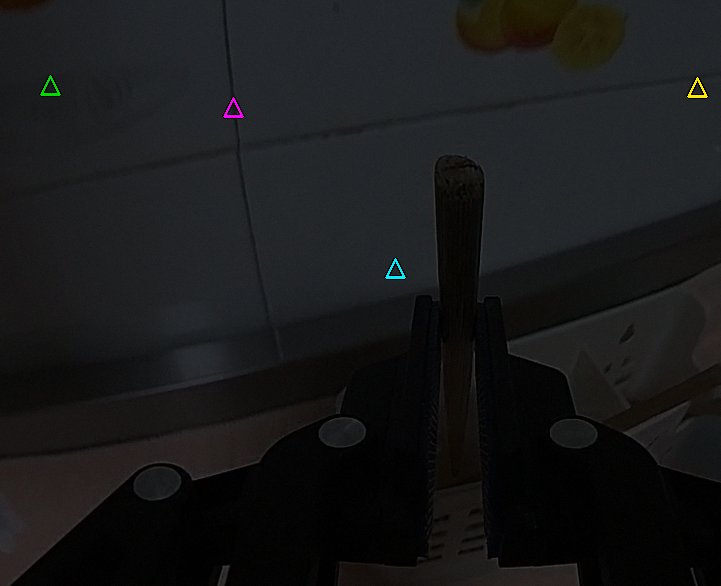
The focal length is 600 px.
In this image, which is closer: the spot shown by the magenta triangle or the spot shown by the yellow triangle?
The spot shown by the magenta triangle.
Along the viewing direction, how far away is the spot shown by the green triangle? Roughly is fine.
Approx. 205 millimetres.
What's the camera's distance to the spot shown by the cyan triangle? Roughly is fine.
Approx. 328 millimetres.
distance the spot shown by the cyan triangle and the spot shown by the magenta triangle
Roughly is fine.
Approx. 132 millimetres.
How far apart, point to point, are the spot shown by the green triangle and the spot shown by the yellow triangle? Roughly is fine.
Approx. 352 millimetres.
